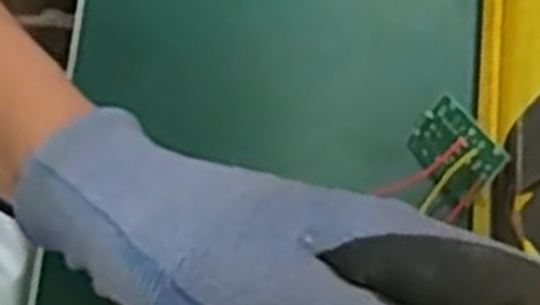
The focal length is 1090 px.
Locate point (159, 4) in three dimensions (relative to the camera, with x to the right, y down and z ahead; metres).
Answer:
(-0.044, -0.059, 0.440)

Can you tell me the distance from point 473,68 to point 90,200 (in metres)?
0.18

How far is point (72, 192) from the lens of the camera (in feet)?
1.00

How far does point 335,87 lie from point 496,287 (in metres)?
0.14

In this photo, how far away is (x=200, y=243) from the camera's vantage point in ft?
0.94

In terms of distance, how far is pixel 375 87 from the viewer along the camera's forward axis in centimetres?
42.0

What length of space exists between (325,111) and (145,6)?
3.33 inches

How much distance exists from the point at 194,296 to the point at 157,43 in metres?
0.18

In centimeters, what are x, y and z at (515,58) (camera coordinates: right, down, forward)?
(9.4, -3.6, 41.0)

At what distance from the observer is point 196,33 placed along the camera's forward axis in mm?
436

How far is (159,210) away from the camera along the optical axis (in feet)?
0.97

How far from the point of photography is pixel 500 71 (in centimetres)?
41.0

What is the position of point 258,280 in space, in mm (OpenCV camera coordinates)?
(-3, 33, 278)

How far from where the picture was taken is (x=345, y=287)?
283mm

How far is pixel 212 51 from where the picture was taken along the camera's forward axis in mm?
433

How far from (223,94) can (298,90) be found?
29mm

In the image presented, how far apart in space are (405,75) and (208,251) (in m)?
0.16

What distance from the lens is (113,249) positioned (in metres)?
0.29
